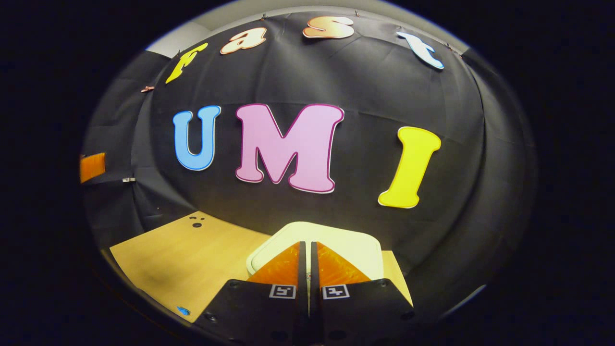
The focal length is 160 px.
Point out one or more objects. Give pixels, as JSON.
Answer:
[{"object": "cream garbage bin", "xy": [314, 238]}]

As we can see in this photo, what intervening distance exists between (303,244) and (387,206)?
42.5 cm

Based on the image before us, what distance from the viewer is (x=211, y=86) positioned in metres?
0.41

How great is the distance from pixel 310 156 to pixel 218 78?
1.721 ft

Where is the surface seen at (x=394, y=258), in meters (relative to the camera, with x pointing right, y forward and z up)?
(0.374, 0.508, -0.398)

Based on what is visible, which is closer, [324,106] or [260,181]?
[324,106]

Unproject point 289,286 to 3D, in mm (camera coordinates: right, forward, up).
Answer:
(-11, 66, -70)

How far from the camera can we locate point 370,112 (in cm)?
38.0

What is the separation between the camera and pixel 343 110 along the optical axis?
0.40 metres

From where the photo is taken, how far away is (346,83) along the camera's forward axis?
36.8 cm

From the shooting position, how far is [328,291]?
0.06 m

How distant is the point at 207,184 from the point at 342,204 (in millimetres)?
576

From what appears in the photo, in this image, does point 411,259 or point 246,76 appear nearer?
point 246,76

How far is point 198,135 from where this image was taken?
0.48 m

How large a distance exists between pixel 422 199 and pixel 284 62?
0.71 meters

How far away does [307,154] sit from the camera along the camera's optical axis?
0.46 meters

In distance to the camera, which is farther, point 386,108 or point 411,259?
point 411,259

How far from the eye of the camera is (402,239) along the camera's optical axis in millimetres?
498
